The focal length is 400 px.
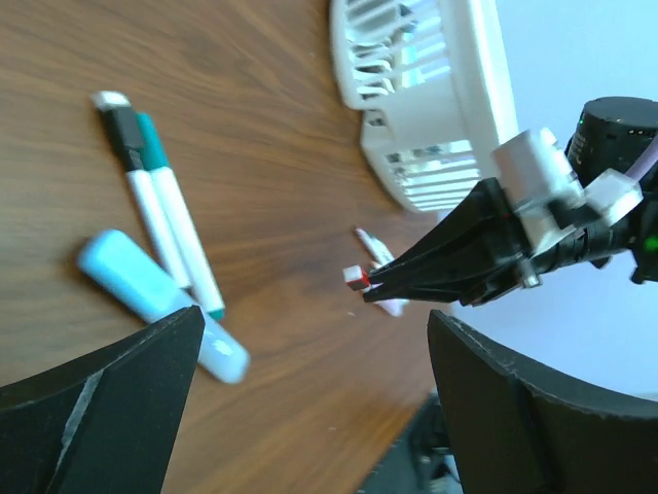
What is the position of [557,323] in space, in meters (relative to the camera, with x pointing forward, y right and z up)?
(0.767, 0.429, -0.141)

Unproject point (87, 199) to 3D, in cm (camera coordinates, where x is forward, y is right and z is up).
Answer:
(18.9, -11.8, 2.4)

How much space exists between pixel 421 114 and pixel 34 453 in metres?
0.417

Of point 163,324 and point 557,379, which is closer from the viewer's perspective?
point 557,379

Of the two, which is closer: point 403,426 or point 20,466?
point 20,466

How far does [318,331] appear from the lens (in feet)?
1.157

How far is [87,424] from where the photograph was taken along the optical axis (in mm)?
79

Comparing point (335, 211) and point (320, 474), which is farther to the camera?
point (335, 211)

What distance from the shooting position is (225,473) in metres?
0.240

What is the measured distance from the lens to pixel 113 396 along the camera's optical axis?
0.088 meters

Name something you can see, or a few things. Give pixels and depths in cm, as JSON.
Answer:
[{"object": "red cap", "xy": [356, 277], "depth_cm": 28.3}, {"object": "light-blue highlighter", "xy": [154, 298], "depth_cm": 19.5}, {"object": "teal-capped marker", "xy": [154, 143], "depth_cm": 21.5}, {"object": "black-capped marker", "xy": [124, 130], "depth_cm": 19.9}]

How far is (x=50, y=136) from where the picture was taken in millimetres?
179

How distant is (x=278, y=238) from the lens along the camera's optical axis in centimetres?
31.9

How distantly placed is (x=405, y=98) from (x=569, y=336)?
0.601 m

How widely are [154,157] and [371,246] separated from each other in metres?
0.290

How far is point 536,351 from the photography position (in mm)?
787

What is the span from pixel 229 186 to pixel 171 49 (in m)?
0.091

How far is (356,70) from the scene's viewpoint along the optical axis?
17.56 inches
